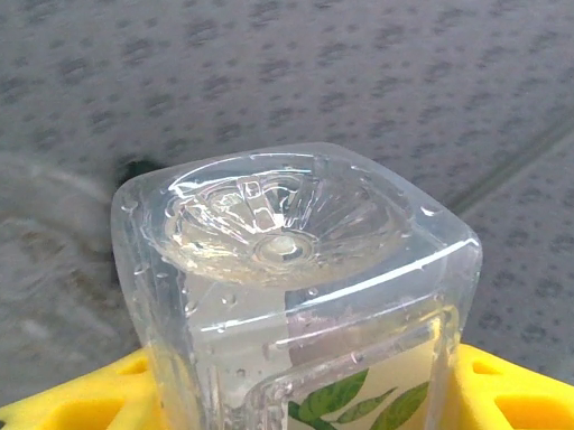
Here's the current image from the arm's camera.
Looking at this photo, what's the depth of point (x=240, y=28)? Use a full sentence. Along the camera's viewing axis, point (x=240, y=28) is 57.4 centimetres out.
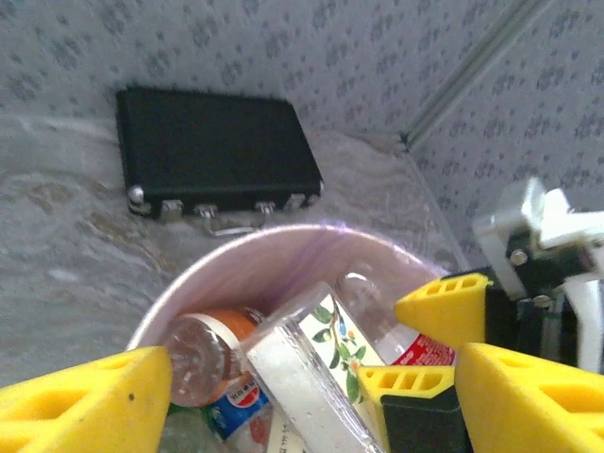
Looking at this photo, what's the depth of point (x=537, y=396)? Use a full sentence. Along the camera's viewing axis, point (x=537, y=396) is 6.3 centimetres out.
